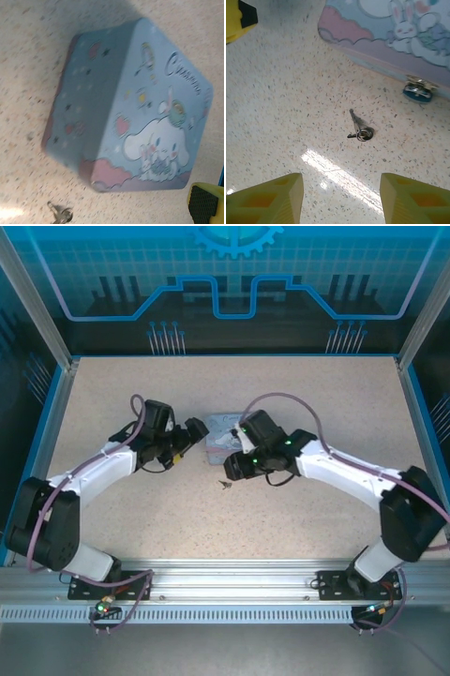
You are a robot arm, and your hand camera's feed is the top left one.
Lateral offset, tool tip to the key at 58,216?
3.0 centimetres left, approximately.
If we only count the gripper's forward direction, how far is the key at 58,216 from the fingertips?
7.9 centimetres more.
